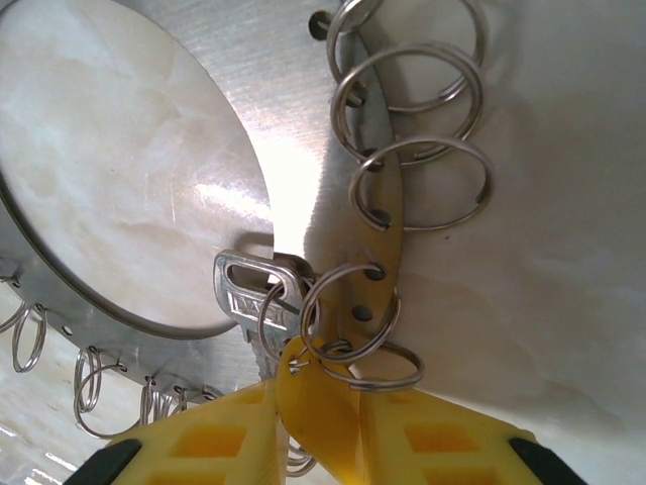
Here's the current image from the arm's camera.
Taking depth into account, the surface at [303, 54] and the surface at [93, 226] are 3 in apart.
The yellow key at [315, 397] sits 3 in from the camera.
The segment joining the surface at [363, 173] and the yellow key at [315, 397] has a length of 2 in.
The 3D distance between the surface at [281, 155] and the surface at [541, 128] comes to 2 in.
